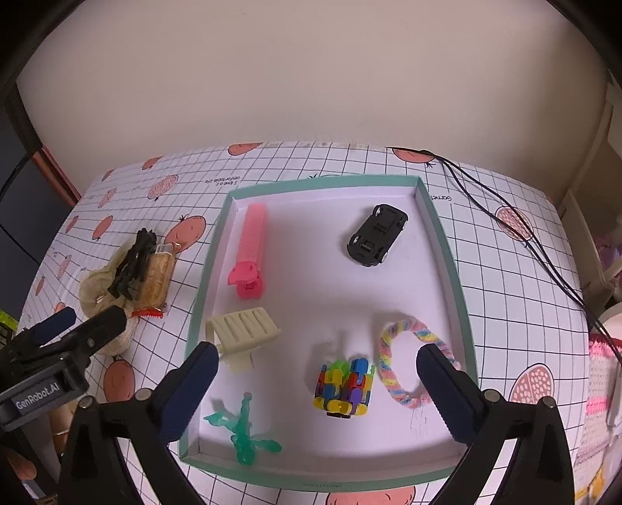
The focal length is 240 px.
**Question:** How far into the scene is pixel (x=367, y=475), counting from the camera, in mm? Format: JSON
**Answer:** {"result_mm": 131}

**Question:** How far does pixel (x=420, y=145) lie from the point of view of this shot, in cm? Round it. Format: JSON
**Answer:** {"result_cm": 35}

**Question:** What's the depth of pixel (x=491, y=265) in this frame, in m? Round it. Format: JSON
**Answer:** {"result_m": 0.21}

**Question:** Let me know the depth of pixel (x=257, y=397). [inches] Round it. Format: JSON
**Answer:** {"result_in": 7}

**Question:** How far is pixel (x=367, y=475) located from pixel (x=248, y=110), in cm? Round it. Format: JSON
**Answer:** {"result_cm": 56}

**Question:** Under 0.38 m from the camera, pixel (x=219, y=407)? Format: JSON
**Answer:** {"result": true}

